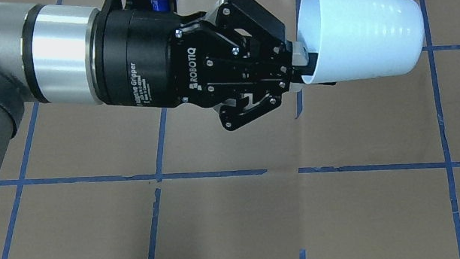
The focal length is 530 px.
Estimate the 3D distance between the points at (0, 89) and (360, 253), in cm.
57.9
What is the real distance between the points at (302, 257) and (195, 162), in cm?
24.8
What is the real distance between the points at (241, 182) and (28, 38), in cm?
52.3
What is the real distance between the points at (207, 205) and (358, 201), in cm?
24.8
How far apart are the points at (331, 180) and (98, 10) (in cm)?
53.8
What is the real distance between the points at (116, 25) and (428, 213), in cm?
59.7
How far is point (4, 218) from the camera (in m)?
0.875
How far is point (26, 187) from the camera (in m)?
0.899
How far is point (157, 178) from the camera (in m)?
0.898
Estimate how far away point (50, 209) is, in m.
0.877
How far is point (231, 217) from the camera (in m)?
0.861
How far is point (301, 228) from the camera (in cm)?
84.0
